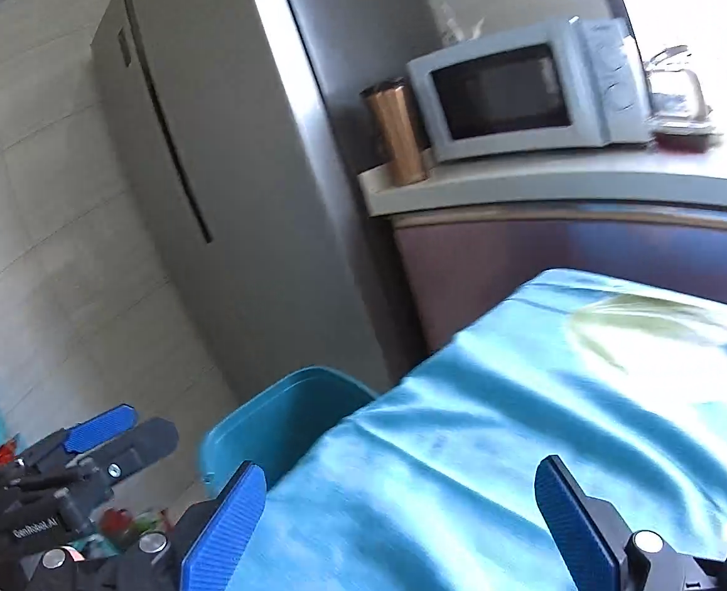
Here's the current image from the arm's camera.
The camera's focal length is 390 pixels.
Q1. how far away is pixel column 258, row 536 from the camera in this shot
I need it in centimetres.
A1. 20.6 centimeters

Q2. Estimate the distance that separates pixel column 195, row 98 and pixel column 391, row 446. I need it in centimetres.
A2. 86.0 centimeters

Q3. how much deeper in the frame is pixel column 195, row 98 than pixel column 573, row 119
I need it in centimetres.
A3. 18.9 centimeters

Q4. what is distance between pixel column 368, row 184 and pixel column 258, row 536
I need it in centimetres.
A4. 62.9 centimeters

